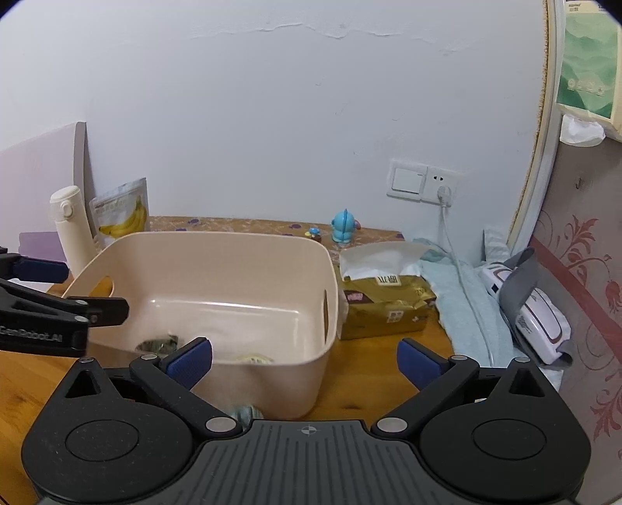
depth to pixel (465,98)	50 centimetres
farther of pixel (146,258) and pixel (336,291)	Pixel (146,258)
viewer distance to pixel (371,395)	32 centimetres
estimated depth of pixel (214,47)	46 centimetres
